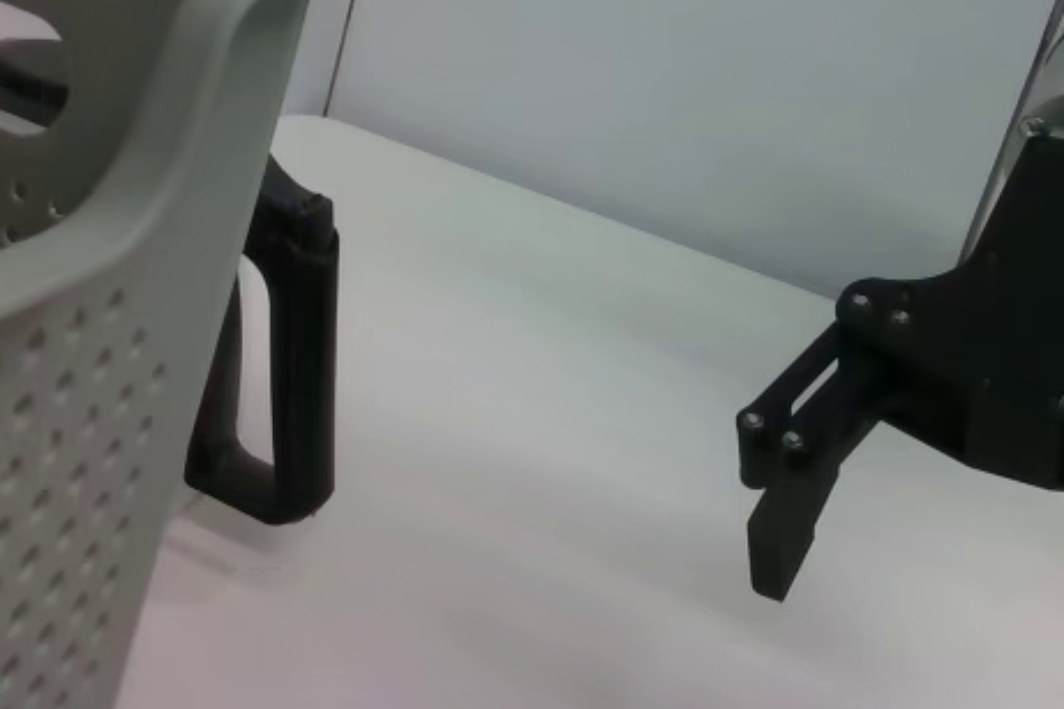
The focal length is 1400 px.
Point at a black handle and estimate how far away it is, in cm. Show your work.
Location: (291, 243)
Edge pixels: (248, 513), (331, 208)
Span in the image = sqrt((331 - 248)^2 + (513 - 208)^2) = 316 px
Physical span ≈ 8.7 cm
Distance from the camera = focal length * physical span / span in the image = 1400 * 8.7 / 316 = 38.5 cm
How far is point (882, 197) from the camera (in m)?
0.772
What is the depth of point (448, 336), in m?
0.582
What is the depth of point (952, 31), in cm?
74.6
